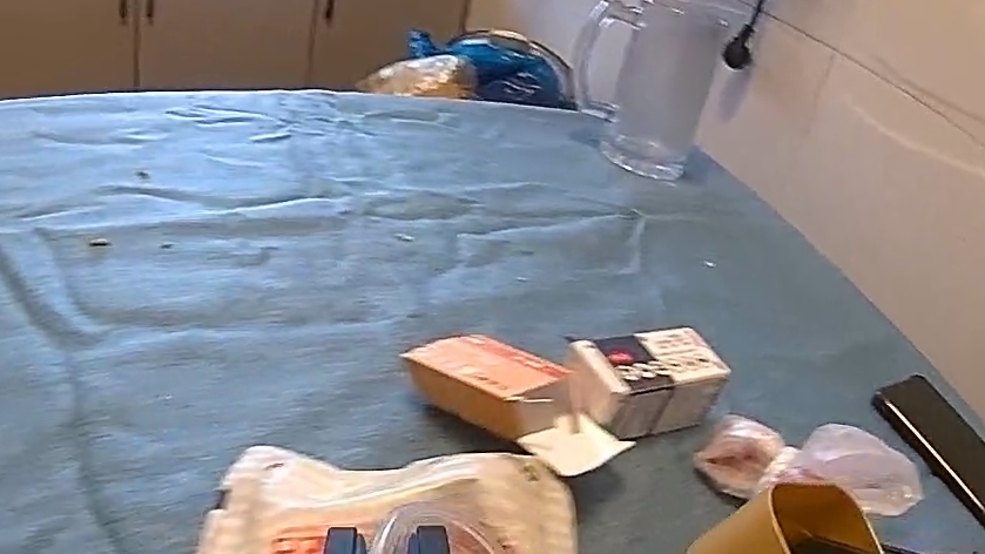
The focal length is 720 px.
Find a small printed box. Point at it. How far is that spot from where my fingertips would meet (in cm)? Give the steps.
Where the fingertips would meet: at (385, 549), depth: about 13.1 cm
Small printed box: at (642, 382), depth: about 30.1 cm
Forward = object depth - fingertip depth = 30.1 - 13.1 = 17.0 cm
Right of the fingertips: about 11.2 cm
Down from the fingertips: about -2.6 cm
Distance = sqrt(forward^2 + right^2 + down^2) = sqrt(17.0^2 + 11.2^2 + (-2.6)^2) = 20.5 cm
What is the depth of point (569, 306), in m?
0.398
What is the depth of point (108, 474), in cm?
25.6
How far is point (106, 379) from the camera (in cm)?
29.3
